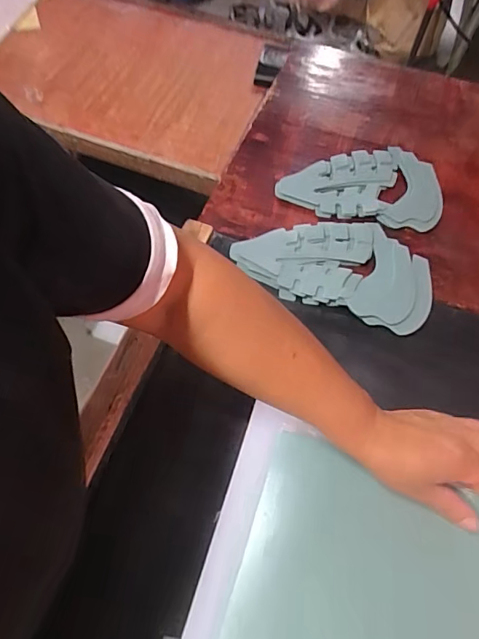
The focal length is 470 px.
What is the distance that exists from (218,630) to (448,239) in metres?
0.48

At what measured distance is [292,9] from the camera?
1927mm

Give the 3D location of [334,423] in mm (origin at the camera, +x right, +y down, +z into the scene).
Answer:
(73, 80, 360)

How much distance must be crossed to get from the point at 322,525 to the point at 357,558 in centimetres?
3.4

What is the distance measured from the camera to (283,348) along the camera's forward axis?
0.35 metres

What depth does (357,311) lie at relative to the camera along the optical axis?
0.49 m

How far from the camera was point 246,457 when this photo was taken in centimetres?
38.9

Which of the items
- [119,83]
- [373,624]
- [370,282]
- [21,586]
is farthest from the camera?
[119,83]

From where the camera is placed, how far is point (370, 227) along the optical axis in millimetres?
566

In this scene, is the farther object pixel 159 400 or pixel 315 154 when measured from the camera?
pixel 315 154

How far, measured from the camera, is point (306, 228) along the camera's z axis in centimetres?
56.6

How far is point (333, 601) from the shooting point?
0.35 meters

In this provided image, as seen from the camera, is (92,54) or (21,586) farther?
(92,54)

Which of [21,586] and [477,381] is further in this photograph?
[477,381]

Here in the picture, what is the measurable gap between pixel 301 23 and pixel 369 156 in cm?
180.8

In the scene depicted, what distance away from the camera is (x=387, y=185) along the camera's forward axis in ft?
1.97

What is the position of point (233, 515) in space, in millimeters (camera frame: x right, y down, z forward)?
(-5, 160, 379)

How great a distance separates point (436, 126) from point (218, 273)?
485 millimetres

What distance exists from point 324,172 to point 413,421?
13.90 inches

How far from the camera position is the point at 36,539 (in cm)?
29.8

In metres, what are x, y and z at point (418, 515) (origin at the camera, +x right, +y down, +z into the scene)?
(0.142, 0.156, 0.370)

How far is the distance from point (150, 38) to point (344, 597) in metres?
1.15

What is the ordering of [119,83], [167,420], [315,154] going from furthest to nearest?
[119,83] > [315,154] > [167,420]
